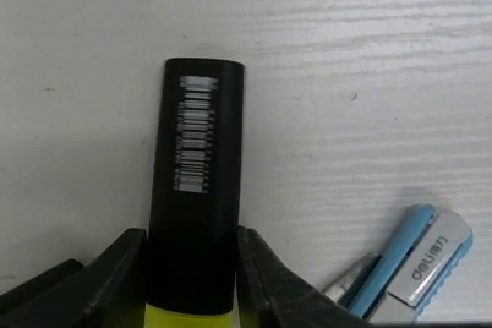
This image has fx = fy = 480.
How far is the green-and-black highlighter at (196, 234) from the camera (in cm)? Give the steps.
True span ≈ 2.4 cm
Edge pixels: (150, 232), (235, 237)
Span in the image = sqrt((235 - 150)^2 + (237 - 232)^2) = 85 px
Depth = focal length * true span / span in the image = 480 * 2.4 / 85 = 13.6 cm
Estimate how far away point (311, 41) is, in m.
0.139
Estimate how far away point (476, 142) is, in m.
0.139
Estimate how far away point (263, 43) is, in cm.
14.0
